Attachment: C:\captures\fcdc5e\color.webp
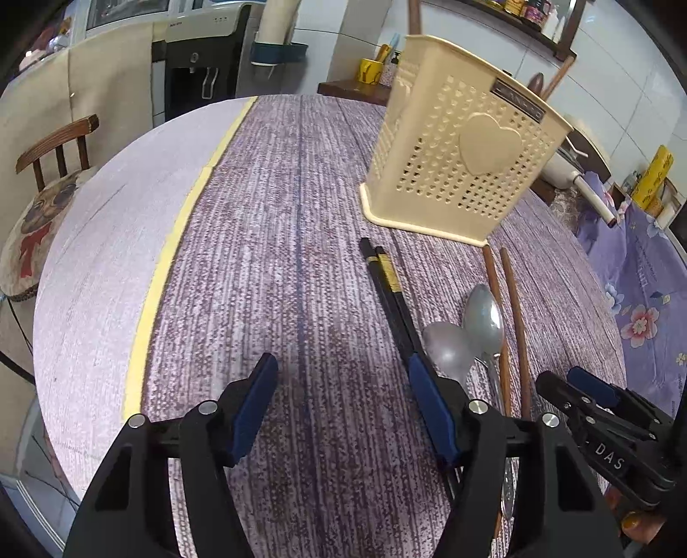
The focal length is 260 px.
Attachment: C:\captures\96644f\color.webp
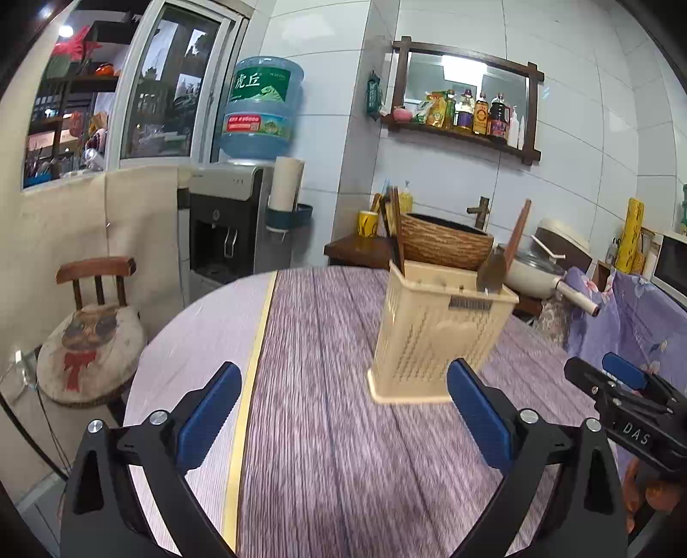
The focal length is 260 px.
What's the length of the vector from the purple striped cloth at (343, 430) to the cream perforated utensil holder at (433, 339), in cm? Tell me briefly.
13.2 cm or so.

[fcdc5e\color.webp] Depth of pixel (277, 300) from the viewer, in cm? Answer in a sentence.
Its depth is about 14.8 cm.

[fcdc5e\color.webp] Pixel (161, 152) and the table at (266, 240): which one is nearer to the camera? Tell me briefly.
Going with the table at (266, 240).

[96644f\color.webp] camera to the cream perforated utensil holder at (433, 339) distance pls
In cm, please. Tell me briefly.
About 25.2 cm from the camera.

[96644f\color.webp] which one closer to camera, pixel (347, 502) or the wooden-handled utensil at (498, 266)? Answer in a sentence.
Pixel (347, 502) is the nearer one.

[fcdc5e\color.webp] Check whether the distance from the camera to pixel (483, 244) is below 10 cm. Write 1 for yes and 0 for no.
0

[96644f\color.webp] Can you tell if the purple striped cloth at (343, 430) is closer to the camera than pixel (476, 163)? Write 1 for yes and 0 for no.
1

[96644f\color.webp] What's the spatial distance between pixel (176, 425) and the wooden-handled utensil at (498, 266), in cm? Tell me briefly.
31.1 cm or so.

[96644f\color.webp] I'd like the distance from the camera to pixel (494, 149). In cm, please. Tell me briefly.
Somewhere near 95.4 cm.

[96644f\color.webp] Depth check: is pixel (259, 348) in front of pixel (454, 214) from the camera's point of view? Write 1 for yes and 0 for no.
1

